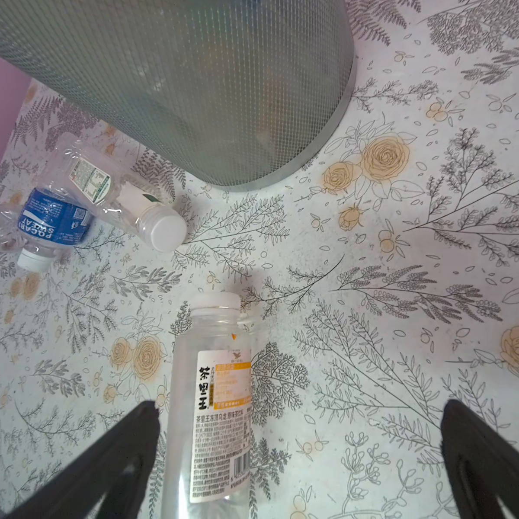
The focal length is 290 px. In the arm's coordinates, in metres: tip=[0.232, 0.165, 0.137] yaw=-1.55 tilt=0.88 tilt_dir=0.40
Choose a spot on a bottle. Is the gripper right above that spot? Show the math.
Bottle: pixel (208, 466)
Going straight down, the gripper lands at: (370, 387)
Offset right in the image ~ -0.096 m
Offset up in the image ~ -0.042 m
Image right, in the arm's axes = (cos(yaw), sin(yaw)) = (cos(-1.55), sin(-1.55)) = (0.021, -1.000)
Image up, in the arm's axes = (-sin(yaw), cos(yaw)) = (1.000, 0.021)
Move = offset right * image right + offset up * image up = -0.096 * (0.021, -1.000) + (-0.042) * (1.000, 0.021) = (-0.044, 0.095) m
Target = tip + move = (0.232, 0.165) + (-0.044, 0.095) = (0.188, 0.260) m
Length of the move = sqrt((-0.044)**2 + 0.095**2) = 0.105 m
Lined up (within 0.02 m)? 0.105 >= 0.02, so no
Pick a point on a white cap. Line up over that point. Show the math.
White cap: pixel (32, 262)
Going straight down, the gripper lands at: (370, 387)
Offset right in the image ~ -0.390 m
Offset up in the image ~ 0.124 m
Image right, in the arm's axes = (cos(yaw), sin(yaw)) = (cos(-1.55), sin(-1.55)) = (0.021, -1.000)
Image up, in the arm's axes = (-sin(yaw), cos(yaw)) = (1.000, 0.021)
Move = offset right * image right + offset up * image up = -0.390 * (0.021, -1.000) + 0.124 * (1.000, 0.021) = (0.116, 0.393) m
Target = tip + move = (0.232, 0.165) + (0.116, 0.393) = (0.348, 0.558) m
Length of the move = sqrt(0.116**2 + 0.393**2) = 0.410 m
Lined up before moving (within 0.02 m)? 0.410 >= 0.02, so no
